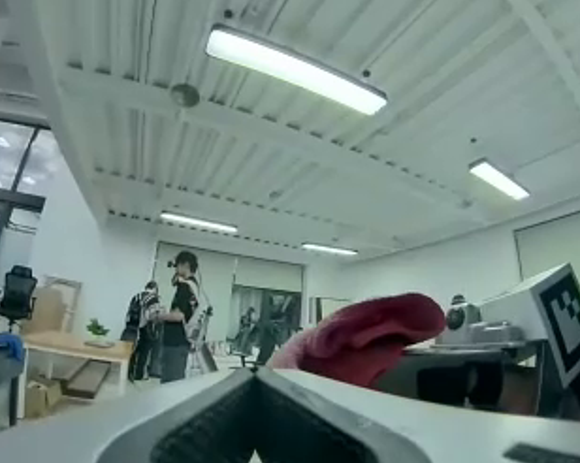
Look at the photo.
Query: In terms of distance from the camera, does the spot at (138, 104) exceed the spot at (89, 125)?
Result: No.
Query: In terms of distance from the camera, does the spot at (226, 59) exceed the spot at (170, 191)?
Result: No.
Query: Guess how far the spot at (194, 98) is from the lens.
Result: About 171 cm.
